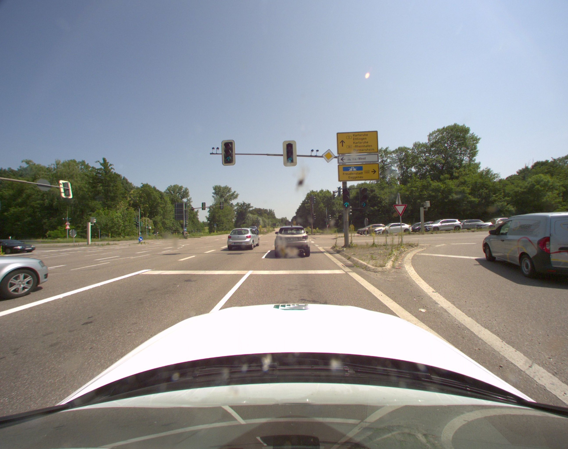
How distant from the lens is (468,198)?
130 ft

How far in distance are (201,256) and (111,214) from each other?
50161mm

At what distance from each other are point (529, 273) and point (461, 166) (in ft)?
190

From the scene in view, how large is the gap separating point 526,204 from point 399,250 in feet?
173

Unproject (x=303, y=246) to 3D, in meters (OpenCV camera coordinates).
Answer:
(0.73, 1.04, 9.80)

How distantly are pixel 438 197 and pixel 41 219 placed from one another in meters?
101

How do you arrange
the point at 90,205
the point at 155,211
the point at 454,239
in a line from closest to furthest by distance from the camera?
the point at 454,239
the point at 90,205
the point at 155,211

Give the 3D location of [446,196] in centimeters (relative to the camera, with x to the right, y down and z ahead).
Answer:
(3072, -501, 4113)

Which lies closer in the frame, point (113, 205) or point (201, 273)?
point (201, 273)

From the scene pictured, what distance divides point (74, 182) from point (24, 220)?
14.7 metres

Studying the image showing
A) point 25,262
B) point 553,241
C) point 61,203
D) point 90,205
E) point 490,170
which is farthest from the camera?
point 90,205

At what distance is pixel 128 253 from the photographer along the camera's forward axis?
1451 cm

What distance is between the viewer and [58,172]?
56.7 m

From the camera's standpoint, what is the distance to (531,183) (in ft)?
137

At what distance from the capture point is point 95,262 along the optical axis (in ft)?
34.9

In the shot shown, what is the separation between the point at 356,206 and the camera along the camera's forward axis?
51638mm

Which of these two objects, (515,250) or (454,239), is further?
(454,239)

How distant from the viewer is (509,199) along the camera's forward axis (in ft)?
138

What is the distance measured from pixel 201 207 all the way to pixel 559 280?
3949 centimetres

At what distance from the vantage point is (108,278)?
6462 mm

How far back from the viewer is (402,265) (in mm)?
7616

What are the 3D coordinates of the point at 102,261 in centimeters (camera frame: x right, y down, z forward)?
(-935, 190, 1071)

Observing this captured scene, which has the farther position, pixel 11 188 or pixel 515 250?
pixel 11 188
